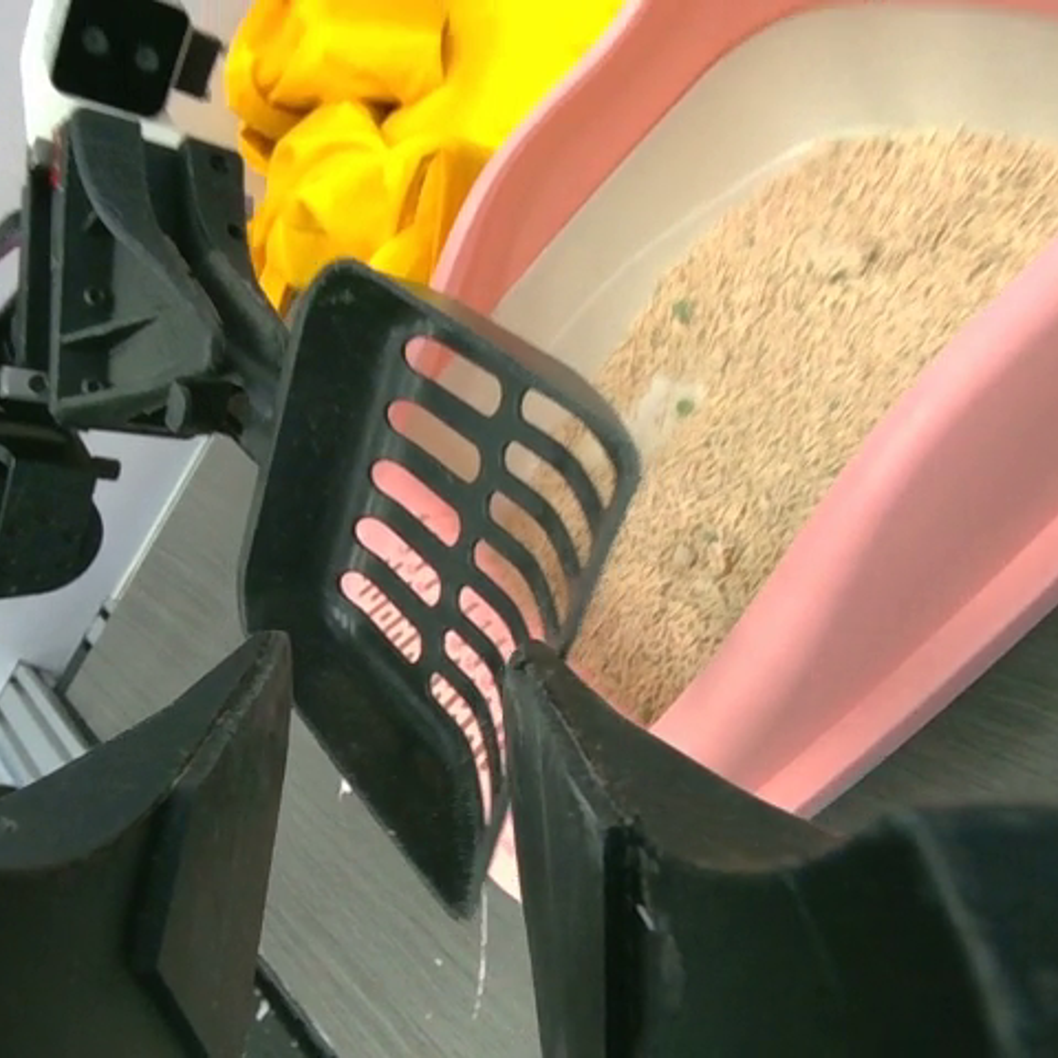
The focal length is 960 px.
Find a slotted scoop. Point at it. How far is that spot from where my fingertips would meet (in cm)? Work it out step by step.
Where the fingertips would meet: pixel (392, 656), depth ≈ 14.9 cm
Slotted scoop: pixel (446, 486), depth ≈ 20.9 cm
Ahead = object depth - fingertip depth = 20.9 - 14.9 = 6.0 cm
Right of the fingertips ≈ 1.1 cm
Down from the fingertips ≈ -3.0 cm
Straight-line distance = √(ahead² + right² + down²) = √(6.0² + 1.1² + (-3.0)²) = 6.8 cm
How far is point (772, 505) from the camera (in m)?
0.395
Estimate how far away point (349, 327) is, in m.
0.215
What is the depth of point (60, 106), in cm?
32.1
